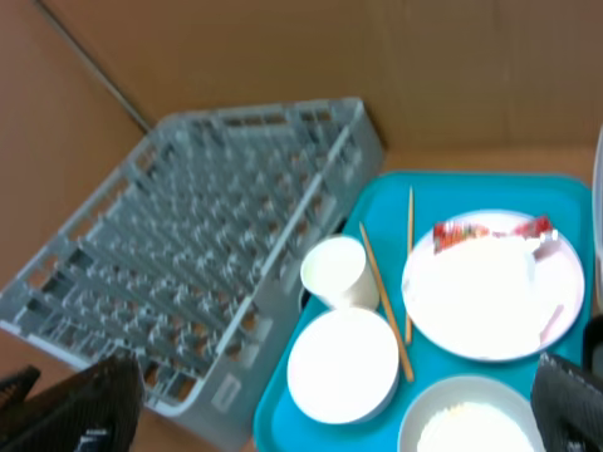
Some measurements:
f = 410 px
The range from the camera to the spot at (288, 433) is 44 cm.
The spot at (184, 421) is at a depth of 40 cm.
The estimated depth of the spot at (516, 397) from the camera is 32 cm.
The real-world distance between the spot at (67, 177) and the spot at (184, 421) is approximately 75 cm.
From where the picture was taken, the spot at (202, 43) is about 70 cm away.
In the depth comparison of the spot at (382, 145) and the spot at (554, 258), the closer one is the spot at (554, 258).
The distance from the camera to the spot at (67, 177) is 95 cm.
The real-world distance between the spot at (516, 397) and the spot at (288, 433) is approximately 24 cm.
